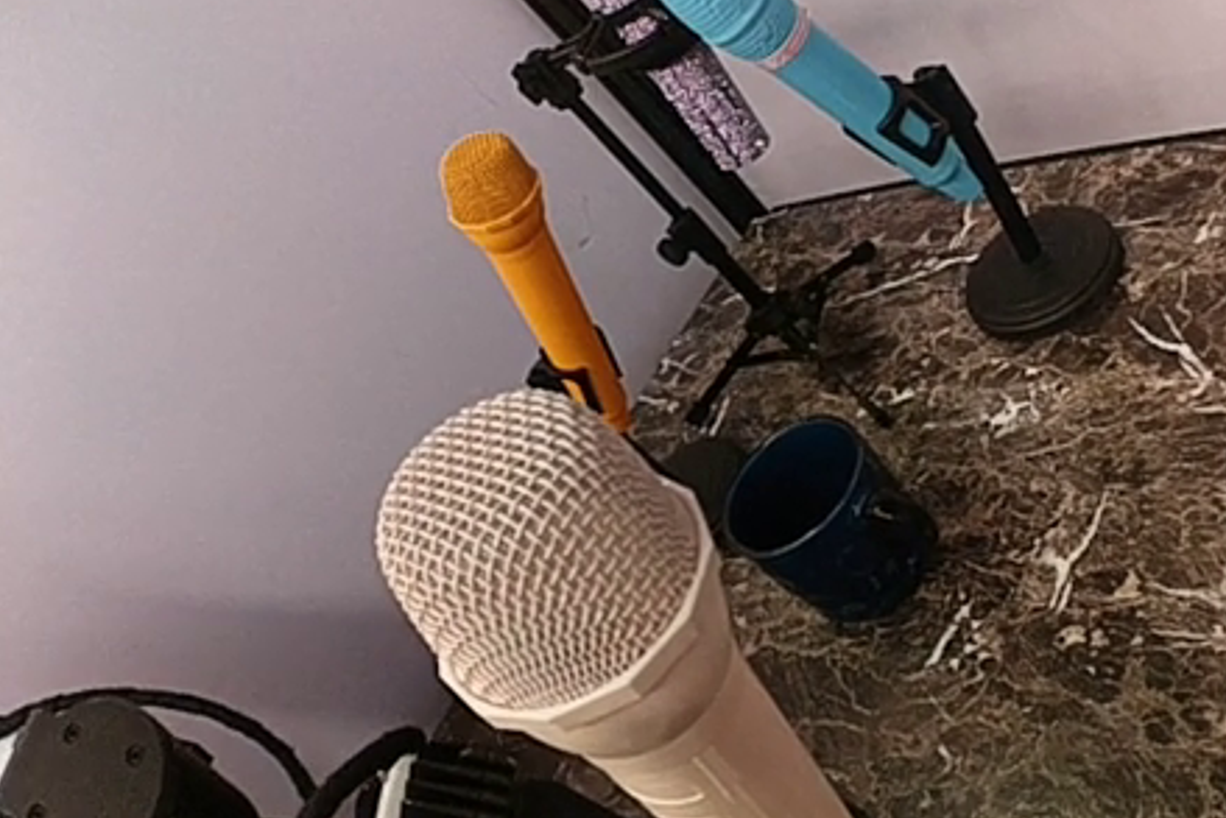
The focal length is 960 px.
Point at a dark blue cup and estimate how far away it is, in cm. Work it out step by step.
Pixel: (816, 462)
Endpoints: (758, 450), (906, 598)
Apparent size = sqrt((906 - 758)^2 + (598 - 450)^2) = 209 px
Real size ≈ 11.6 cm
Distance from the camera = focal length * real size / apparent size = 960 * 11.6 / 209 = 53.3 cm
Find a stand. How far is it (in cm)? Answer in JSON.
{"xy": [780, 314], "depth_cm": 66.5}
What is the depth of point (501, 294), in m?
0.819
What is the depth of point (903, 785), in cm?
44.3
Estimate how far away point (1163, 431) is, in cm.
47.2
